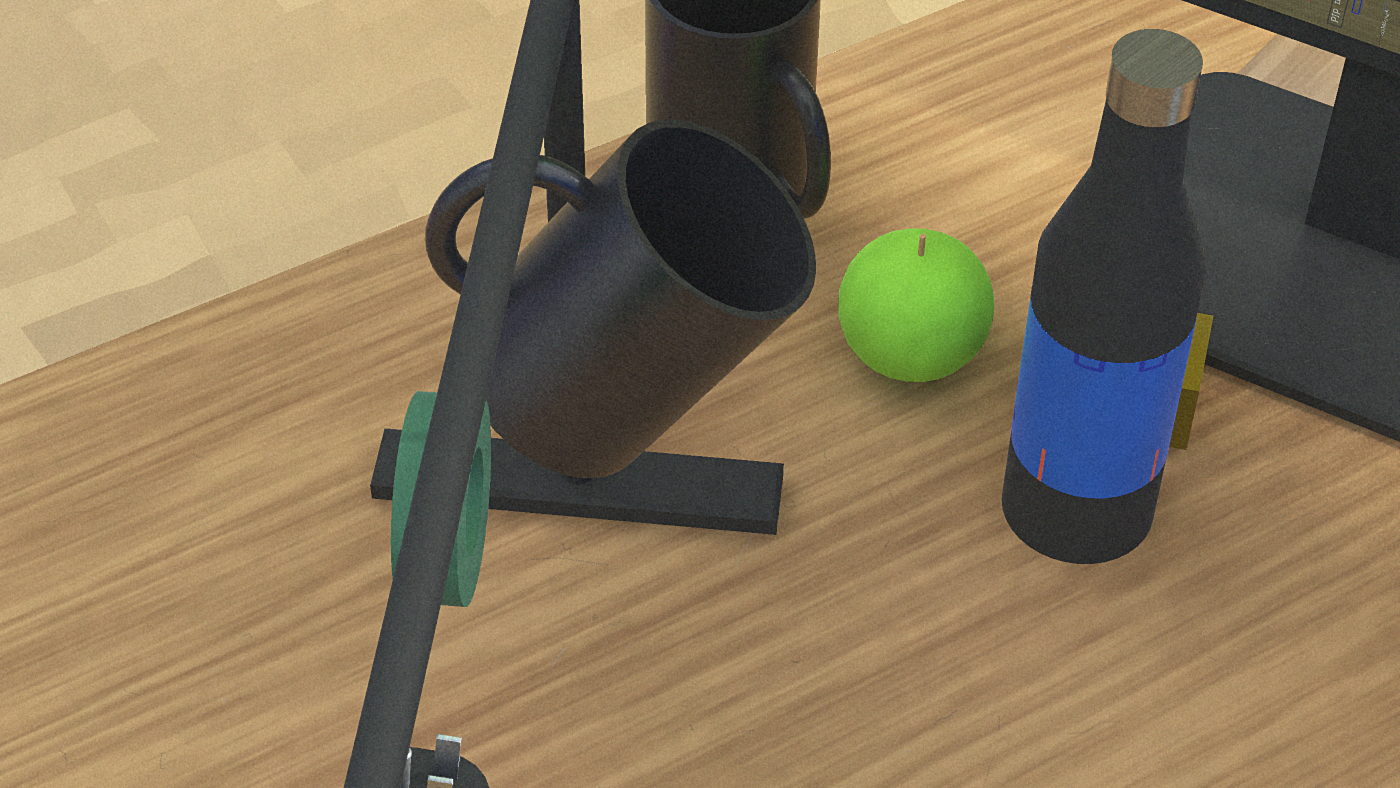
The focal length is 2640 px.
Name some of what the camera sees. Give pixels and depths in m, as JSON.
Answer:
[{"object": "mug", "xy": [620, 305], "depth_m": 0.818}]

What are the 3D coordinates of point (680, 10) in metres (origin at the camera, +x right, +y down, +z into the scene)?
(-0.008, -0.164, 1.128)

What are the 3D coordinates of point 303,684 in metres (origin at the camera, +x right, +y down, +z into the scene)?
(-0.147, 0.108, 0.983)

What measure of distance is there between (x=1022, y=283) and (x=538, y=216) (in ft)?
0.693

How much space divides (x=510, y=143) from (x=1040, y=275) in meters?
0.233

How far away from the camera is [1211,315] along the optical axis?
1.065 metres

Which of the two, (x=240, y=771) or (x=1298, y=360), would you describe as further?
(x=1298, y=360)

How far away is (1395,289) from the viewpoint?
110.9 centimetres

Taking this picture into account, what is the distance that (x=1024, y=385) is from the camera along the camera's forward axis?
98.2 cm

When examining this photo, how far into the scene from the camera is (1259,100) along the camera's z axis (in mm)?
1188

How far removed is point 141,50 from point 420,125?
282 millimetres

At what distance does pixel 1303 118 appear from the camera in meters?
1.180

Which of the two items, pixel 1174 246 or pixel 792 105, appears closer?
pixel 1174 246

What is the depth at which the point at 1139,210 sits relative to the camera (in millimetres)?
902

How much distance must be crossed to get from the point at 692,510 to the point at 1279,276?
0.279m

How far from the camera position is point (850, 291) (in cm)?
106.2

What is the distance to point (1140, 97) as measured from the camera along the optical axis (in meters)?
0.867

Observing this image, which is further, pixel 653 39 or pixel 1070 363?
pixel 653 39
